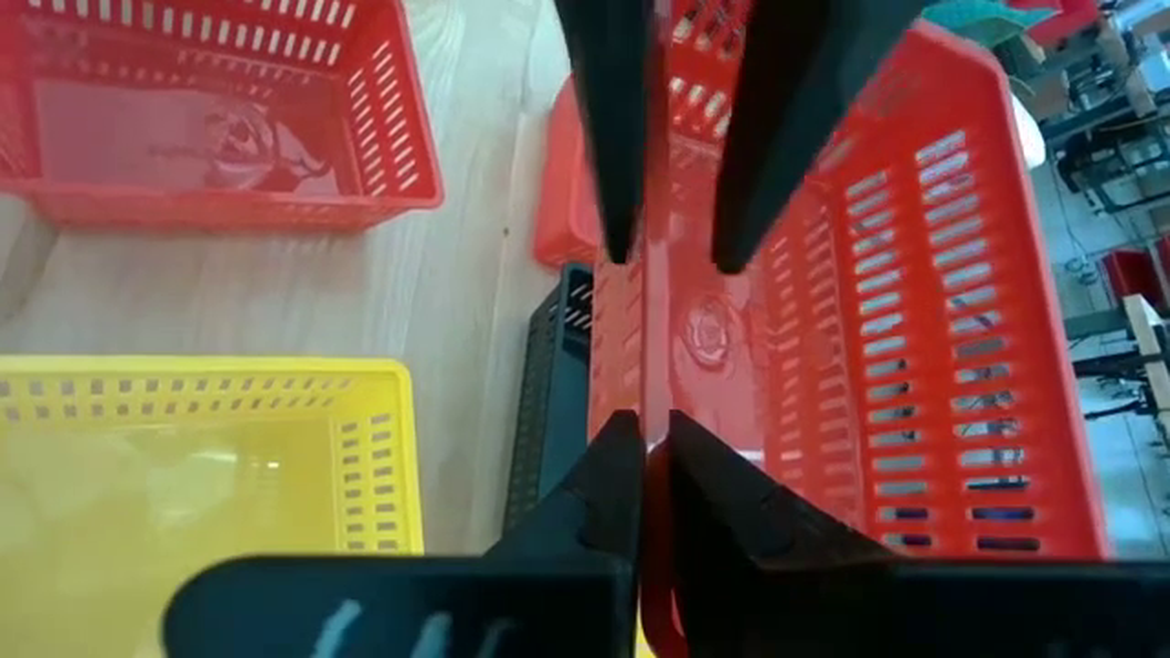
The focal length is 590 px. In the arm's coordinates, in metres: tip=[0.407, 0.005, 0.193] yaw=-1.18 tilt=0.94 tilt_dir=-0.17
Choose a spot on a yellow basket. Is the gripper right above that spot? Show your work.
Yellow basket: at (185, 463)
Spot straight below the gripper: (365, 507)
Gap right in the image ~ -0.062 m
Gap up in the image ~ 0.014 m
Image right, in the arm's axes = (cos(yaw), sin(yaw)) = (cos(-1.18), sin(-1.18)) = (0.381, -0.925)
Image up, in the arm's axes = (-sin(yaw), cos(yaw)) = (0.925, 0.381)
Move = gap right * image right + gap up * image up = -0.062 * (0.381, -0.925) + 0.014 * (0.925, 0.381) = (-0.011, 0.063) m
Target = tip + move = (0.407, 0.005) + (-0.011, 0.063) = (0.396, 0.068) m
Length of the move = sqrt((-0.011)**2 + 0.063**2) = 0.064 m
Lined up (within 0.02 m)? 0.064 >= 0.02, so no
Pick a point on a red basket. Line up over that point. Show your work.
Red basket: at (205, 116)
Spot straight below the gripper: (365, 507)
Gap right in the image ~ -0.089 m
Gap up in the image ~ 0.163 m
Image right, in the arm's axes = (cos(yaw), sin(yaw)) = (cos(-1.18), sin(-1.18)) = (0.381, -0.925)
Image up, in the arm's axes = (-sin(yaw), cos(yaw)) = (0.925, 0.381)
Move = gap right * image right + gap up * image up = -0.089 * (0.381, -0.925) + 0.163 * (0.925, 0.381) = (0.117, 0.144) m
Target = tip + move = (0.407, 0.005) + (0.117, 0.144) = (0.524, 0.149) m
Length of the move = sqrt(0.117**2 + 0.144**2) = 0.186 m
Lined up to begin with (within 0.02 m)? 0.186 >= 0.02, so no
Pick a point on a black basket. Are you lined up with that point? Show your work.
Black basket: at (534, 468)
Spot straight below the gripper: (365, 507)
Gap right in the image ~ 0.077 m
Gap up in the image ~ 0.024 m
Image right, in the arm's axes = (cos(yaw), sin(yaw)) = (cos(-1.18), sin(-1.18)) = (0.381, -0.925)
Image up, in the arm's axes = (-sin(yaw), cos(yaw)) = (0.925, 0.381)
Move = gap right * image right + gap up * image up = 0.077 * (0.381, -0.925) + 0.024 * (0.925, 0.381) = (0.052, -0.062) m
Target = tip + move = (0.407, 0.005) + (0.052, -0.062) = (0.459, -0.057) m
Length of the move = sqrt(0.052**2 + (-0.062)**2) = 0.081 m
Lined up (within 0.02 m)? 0.081 >= 0.02, so no
